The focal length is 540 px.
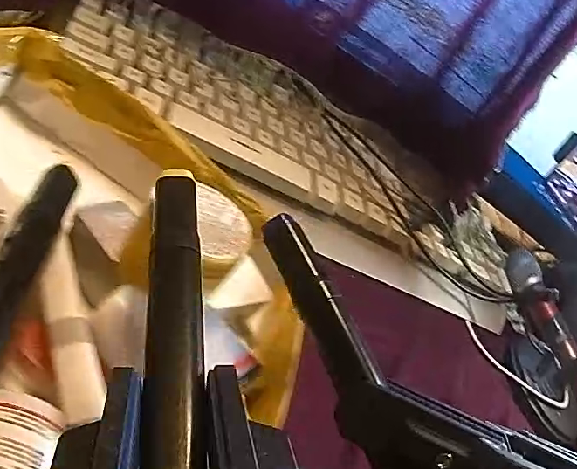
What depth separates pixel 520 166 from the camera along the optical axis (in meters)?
0.52

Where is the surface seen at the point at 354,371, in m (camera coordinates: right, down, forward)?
(0.021, 0.040, 0.157)

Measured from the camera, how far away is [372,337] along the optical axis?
318 mm

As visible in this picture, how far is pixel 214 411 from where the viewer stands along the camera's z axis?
10.2 cm

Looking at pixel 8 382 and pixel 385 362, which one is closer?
pixel 8 382

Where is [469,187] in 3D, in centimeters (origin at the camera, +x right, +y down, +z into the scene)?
(14.9, -3.8, 42.0)

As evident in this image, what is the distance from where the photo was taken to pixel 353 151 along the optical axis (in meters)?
0.39

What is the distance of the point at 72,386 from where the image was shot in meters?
0.13

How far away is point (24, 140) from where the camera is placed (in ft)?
0.77

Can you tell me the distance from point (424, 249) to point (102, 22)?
0.917 feet

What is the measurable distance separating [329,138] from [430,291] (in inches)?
5.50

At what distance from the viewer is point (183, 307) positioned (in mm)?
130

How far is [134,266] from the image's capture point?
0.18 meters

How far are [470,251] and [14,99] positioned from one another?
377 millimetres

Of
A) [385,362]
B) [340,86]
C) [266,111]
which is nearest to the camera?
[385,362]

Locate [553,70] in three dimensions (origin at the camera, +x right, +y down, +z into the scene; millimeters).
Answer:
(213, -125, 370)

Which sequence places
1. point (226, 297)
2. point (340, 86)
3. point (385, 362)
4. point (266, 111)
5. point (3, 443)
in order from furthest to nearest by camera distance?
point (340, 86)
point (266, 111)
point (385, 362)
point (226, 297)
point (3, 443)

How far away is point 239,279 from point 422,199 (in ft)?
0.77

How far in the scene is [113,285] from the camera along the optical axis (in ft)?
0.60

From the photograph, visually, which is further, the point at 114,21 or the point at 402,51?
the point at 402,51

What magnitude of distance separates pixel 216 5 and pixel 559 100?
0.28 meters

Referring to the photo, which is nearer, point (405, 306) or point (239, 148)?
point (239, 148)

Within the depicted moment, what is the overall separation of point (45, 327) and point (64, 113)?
0.14 metres
